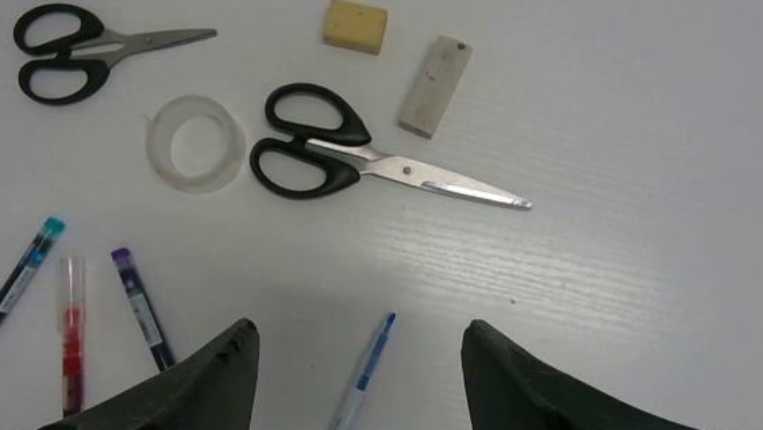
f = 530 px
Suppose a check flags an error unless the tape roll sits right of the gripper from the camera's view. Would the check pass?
no
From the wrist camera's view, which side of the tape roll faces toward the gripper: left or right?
right
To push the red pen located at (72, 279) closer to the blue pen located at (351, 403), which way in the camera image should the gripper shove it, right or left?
right
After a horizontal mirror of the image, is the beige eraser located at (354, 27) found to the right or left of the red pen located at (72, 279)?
left
